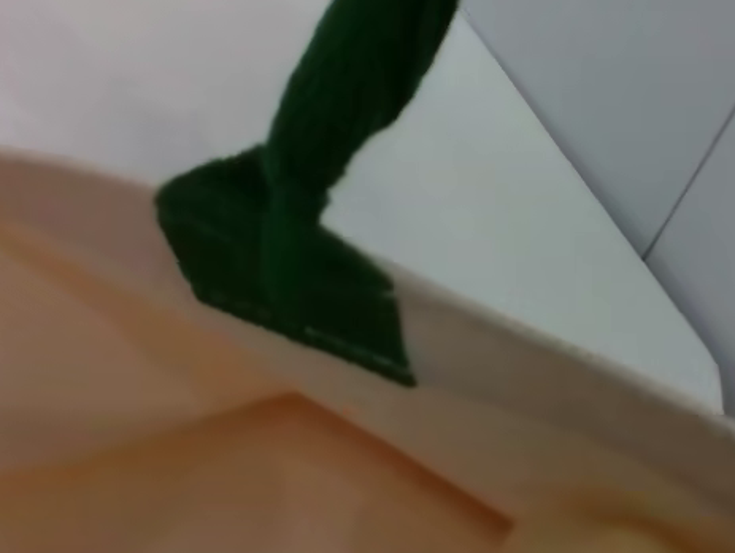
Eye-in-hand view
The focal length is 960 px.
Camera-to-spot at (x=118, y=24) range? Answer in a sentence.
The spot at (x=118, y=24) appears at a camera distance of 49.1 cm.
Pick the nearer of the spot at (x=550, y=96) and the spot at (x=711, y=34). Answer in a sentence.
For the spot at (x=550, y=96) versus the spot at (x=711, y=34), closer to the camera is the spot at (x=711, y=34).
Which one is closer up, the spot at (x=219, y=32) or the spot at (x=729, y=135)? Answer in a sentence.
Comparing how far the spot at (x=219, y=32) and the spot at (x=729, y=135) are from the camera, the nearer is the spot at (x=729, y=135).
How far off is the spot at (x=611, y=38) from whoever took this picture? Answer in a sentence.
The z-distance from the camera to the spot at (x=611, y=38) is 48.8 cm.
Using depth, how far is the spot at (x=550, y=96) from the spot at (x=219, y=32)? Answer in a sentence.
The spot at (x=550, y=96) and the spot at (x=219, y=32) sit about 18.6 cm from each other.
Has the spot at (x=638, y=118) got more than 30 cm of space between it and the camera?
Yes.
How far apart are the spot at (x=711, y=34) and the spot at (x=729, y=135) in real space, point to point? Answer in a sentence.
The spot at (x=711, y=34) and the spot at (x=729, y=135) sit about 4.7 cm from each other.
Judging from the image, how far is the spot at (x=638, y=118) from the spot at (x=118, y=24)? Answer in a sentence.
Taking depth into account, the spot at (x=638, y=118) and the spot at (x=118, y=24) are 26.7 cm apart.
